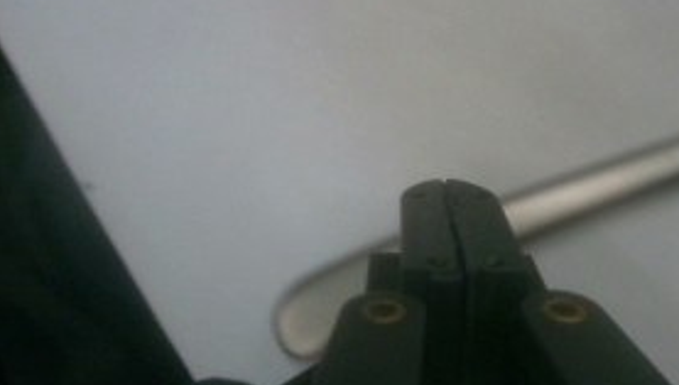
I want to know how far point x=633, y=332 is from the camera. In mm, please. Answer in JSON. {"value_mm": 114}
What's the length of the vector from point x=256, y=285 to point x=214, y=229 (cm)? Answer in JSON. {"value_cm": 1.9}
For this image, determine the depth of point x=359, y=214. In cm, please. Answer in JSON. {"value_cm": 13.3}
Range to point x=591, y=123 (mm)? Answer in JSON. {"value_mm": 126}
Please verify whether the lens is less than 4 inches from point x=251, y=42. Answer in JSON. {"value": false}
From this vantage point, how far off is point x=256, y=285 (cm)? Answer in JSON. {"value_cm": 13.6}
